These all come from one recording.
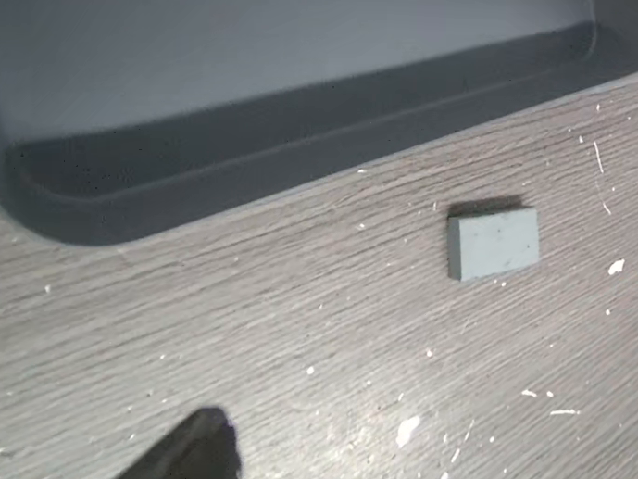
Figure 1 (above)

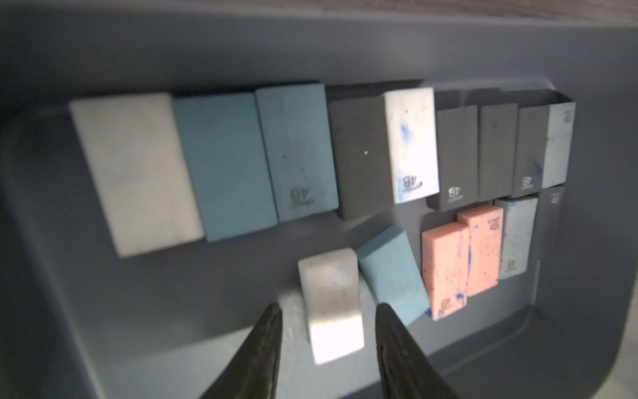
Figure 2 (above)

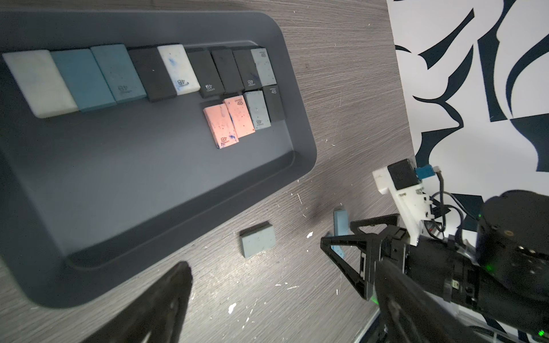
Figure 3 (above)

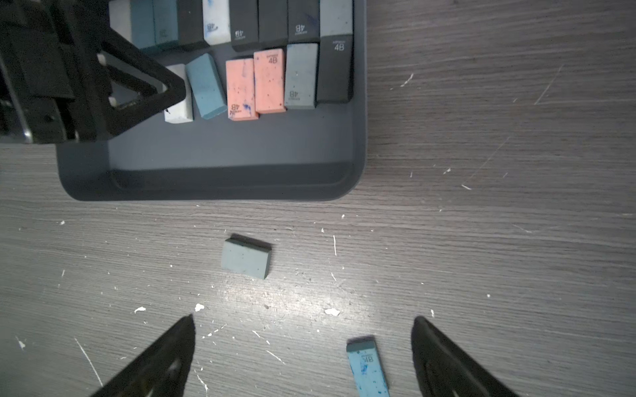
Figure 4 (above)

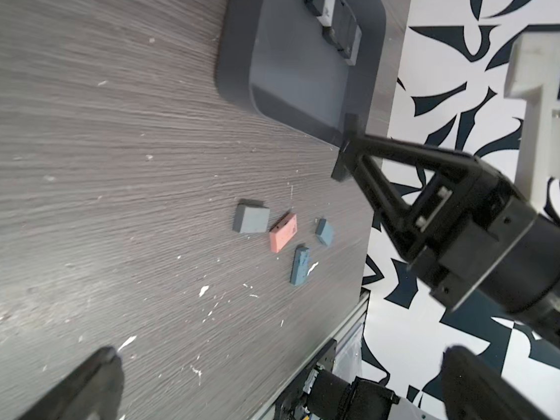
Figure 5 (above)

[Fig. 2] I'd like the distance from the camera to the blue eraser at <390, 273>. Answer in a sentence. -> From where the picture was taken, the blue eraser at <390, 273> is about 10.1cm away.
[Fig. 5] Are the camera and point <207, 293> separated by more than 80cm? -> nope
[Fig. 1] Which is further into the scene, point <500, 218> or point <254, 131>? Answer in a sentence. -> From the camera's viewpoint, the farther of point <500, 218> and point <254, 131> is point <500, 218>.
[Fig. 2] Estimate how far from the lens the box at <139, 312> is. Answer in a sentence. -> The box at <139, 312> lies at roughly 8.4cm from the camera.
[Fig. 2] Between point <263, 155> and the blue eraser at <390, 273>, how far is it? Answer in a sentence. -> The 3D distance between the blue eraser at <390, 273> and point <263, 155> comes to 7.3cm.
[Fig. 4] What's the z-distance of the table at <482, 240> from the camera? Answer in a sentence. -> Along the camera's viewing axis, the table at <482, 240> is 16.9cm out.
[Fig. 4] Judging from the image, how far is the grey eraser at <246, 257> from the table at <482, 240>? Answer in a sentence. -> The real-world distance between the grey eraser at <246, 257> and the table at <482, 240> is approximately 19.4cm.
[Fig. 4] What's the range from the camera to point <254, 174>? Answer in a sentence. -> The z-distance from the camera to point <254, 174> is 20.5cm.
